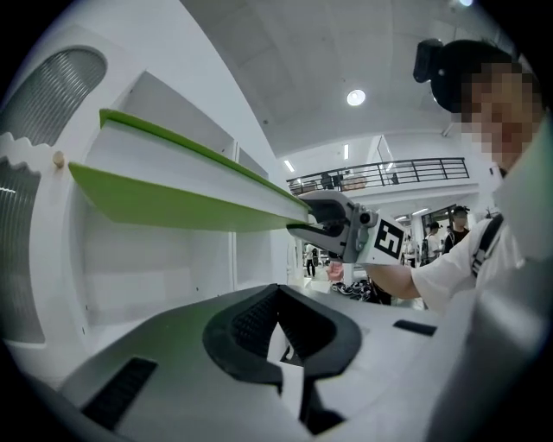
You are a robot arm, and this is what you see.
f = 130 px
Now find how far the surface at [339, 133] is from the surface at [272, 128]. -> around 2.26 m
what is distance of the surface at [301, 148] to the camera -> around 4.32 m
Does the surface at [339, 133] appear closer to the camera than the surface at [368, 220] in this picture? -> no
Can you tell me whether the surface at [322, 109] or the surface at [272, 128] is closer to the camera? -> the surface at [322, 109]
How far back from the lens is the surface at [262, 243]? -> around 0.66 m
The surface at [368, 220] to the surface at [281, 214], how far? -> around 0.15 m
